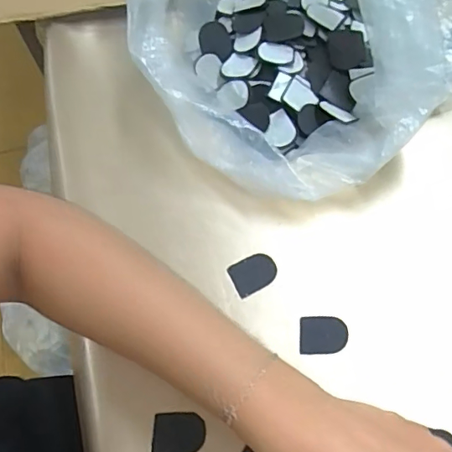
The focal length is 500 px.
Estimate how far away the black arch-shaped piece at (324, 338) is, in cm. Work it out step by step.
Edges: (299, 335), (348, 335)
Actual size ≈ 3.5 cm
Apparent size = 348 − 299 = 49 px
Distance = focal length × actual size / apparent size = 500 × 3.5 / 49 = 35.7 cm
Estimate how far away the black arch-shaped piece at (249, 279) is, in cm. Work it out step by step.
Edges: (233, 284), (275, 263)
Actual size ≈ 3.6 cm
Apparent size = √((275 − 233)² + (284 − 263)²) = 47 px
Distance = focal length × actual size / apparent size = 500 × 3.6 / 47 = 38.3 cm
